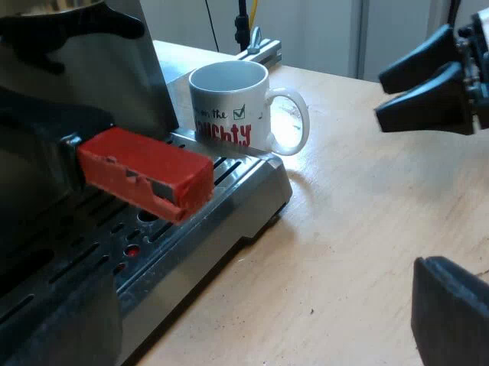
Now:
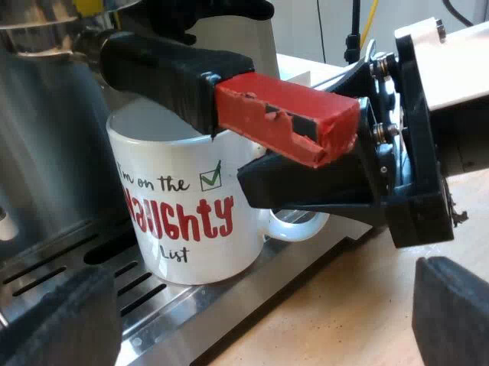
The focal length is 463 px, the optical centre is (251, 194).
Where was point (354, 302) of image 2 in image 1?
[255, 296]
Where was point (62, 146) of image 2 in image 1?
out of view
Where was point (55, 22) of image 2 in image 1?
out of view
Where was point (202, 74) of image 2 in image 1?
[62, 139]
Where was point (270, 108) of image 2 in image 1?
[130, 173]
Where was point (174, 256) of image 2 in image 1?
hidden
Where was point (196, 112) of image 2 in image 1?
[62, 173]
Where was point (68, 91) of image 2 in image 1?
out of view
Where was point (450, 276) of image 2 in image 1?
on the gripper
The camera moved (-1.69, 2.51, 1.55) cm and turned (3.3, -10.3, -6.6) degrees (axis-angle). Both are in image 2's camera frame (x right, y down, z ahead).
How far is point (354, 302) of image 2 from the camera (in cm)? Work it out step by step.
Match in image 1: (255, 296)
Lens distortion: small
Corrected for the turn = (255, 296) rotated by (-3.3, 10.3, 6.6) degrees = (326, 331)
Disparity in y = 331 - 302 = 29 px
Pixels from centre = 331 - 194 = 137 px
Depth = (focal length * move down - pixels from centre * move ahead) / disparity = (463 * 2.51 - 137 * 1.55) / 29 = (1162.13 - 212.35) / 29 = 949.78 / 29 = 32.8 cm
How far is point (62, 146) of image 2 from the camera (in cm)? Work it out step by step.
Match in image 1: out of view, so can't triangulate
Depth: about 30.7 cm
